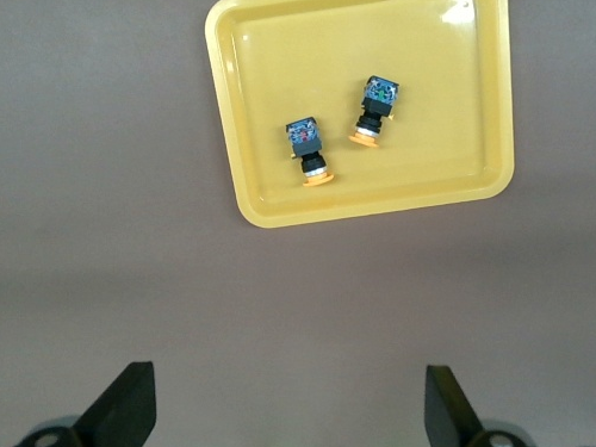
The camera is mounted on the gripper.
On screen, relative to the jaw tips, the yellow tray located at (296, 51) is higher.
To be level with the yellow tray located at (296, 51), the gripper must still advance 15.6 in.
